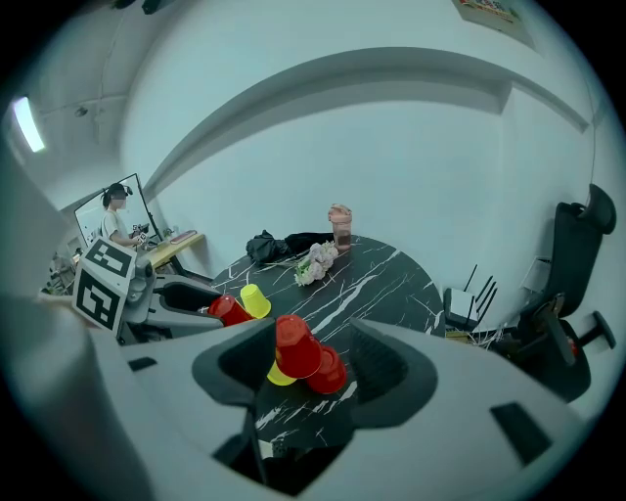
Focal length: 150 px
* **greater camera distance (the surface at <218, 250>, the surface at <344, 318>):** surface at <218, 250>
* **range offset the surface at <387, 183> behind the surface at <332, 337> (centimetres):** 28.7
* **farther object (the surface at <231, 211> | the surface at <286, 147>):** surface at <231, 211>
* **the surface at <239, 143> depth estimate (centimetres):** 71.7
